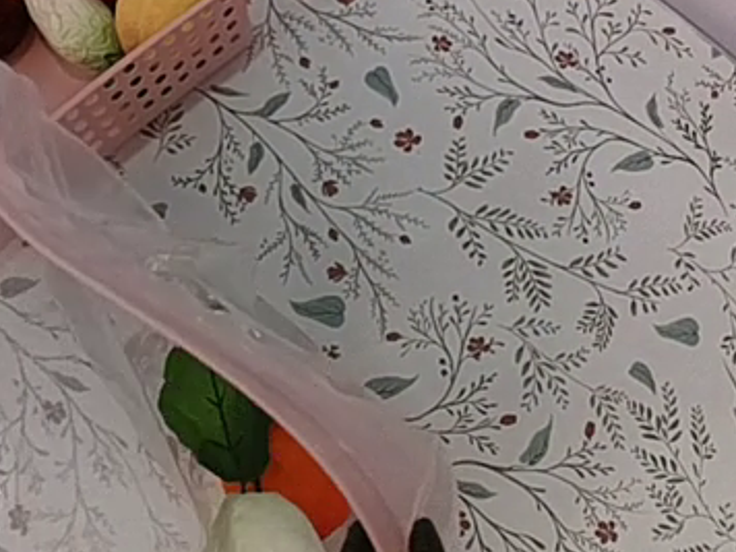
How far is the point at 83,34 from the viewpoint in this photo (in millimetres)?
431

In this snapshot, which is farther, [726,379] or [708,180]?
[708,180]

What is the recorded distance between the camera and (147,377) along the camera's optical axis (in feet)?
1.335

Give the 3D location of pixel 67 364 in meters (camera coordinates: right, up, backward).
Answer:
(-0.188, -0.059, -0.415)

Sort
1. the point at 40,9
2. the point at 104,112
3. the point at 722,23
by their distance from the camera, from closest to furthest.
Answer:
the point at 104,112, the point at 40,9, the point at 722,23

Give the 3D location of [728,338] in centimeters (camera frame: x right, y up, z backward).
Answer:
(23.2, -4.5, -41.5)

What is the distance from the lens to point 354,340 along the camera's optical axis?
0.420 meters

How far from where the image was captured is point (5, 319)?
42.3cm

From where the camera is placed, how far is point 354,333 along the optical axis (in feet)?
1.381

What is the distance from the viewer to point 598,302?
0.423m

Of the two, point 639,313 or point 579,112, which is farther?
point 579,112

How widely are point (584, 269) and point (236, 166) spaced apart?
0.232 meters

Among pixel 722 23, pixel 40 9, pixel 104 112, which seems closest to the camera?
pixel 104 112

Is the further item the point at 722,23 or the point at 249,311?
the point at 722,23

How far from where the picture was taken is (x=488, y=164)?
0.449 metres

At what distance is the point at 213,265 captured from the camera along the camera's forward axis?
42.9 centimetres

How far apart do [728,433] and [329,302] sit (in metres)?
0.265

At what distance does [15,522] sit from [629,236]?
1.412ft

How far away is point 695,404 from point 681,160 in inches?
6.58

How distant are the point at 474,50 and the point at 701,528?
354mm

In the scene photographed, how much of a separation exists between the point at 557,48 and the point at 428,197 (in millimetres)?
151

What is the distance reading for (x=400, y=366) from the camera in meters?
0.415

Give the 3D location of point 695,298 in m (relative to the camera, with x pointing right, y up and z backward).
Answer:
(0.211, -0.019, -0.423)
